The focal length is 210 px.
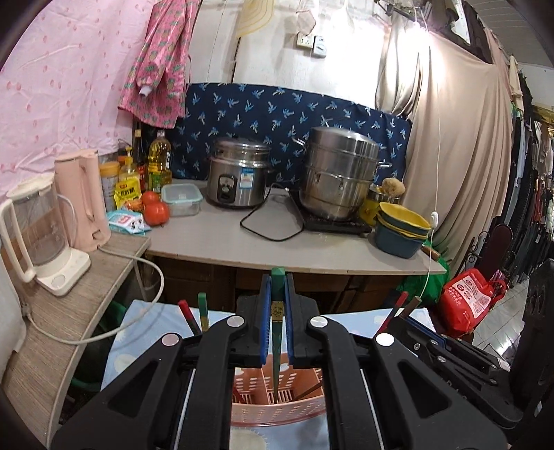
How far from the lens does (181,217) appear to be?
2.250 feet

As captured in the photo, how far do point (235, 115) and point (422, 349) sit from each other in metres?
1.034

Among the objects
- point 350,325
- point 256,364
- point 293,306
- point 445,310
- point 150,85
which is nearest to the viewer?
point 256,364

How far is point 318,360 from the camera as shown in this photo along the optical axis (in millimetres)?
64

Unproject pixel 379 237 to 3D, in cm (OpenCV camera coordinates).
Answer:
(37.6, 4.7, 72.0)

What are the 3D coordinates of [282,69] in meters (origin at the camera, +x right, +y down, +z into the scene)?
(0.026, -0.809, 0.893)

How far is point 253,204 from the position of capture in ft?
2.729

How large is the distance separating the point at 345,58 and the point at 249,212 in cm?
99.8

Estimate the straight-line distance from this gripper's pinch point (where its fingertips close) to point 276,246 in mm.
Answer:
503

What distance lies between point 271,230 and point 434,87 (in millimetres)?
1083

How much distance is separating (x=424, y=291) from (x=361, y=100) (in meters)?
1.052

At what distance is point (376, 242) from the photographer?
29.19 inches

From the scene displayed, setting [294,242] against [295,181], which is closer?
[294,242]

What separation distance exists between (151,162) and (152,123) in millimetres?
246

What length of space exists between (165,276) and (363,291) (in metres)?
0.770

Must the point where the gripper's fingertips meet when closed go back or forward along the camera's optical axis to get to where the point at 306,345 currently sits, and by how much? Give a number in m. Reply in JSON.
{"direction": "back", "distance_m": 0.062}

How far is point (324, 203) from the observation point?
74.0 cm

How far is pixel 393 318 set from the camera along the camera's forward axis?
5.79 inches

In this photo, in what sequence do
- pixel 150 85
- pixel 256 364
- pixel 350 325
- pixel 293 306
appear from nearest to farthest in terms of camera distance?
1. pixel 256 364
2. pixel 293 306
3. pixel 350 325
4. pixel 150 85

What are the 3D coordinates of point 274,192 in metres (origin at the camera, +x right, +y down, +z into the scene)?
(-0.017, -0.169, 1.099)

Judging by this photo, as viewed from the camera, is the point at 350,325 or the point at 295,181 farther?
the point at 295,181

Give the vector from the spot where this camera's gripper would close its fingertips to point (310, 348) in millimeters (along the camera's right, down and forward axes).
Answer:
(12, 10, -63)

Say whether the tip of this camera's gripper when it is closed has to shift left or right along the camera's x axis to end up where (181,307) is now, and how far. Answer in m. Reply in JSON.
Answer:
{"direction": "left", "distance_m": 0.090}

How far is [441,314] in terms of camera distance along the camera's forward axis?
742 millimetres

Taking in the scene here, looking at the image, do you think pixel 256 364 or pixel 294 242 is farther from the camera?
pixel 294 242

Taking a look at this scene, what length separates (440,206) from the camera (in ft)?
3.141

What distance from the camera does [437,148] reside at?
81.7 centimetres
